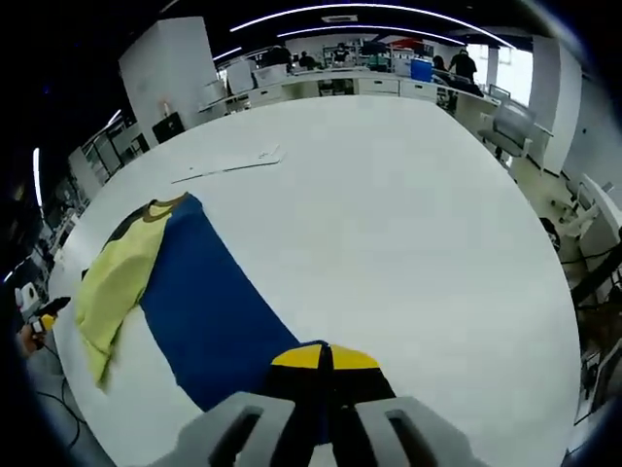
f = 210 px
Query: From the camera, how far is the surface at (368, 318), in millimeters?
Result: 147 millimeters
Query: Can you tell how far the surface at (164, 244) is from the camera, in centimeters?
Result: 21.2 centimeters
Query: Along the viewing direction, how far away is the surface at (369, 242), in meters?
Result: 0.195 meters
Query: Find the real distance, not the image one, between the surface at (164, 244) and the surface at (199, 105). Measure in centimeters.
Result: 284.9 centimeters
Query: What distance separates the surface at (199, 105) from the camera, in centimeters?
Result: 183.6 centimeters
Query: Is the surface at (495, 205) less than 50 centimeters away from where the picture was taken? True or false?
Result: true
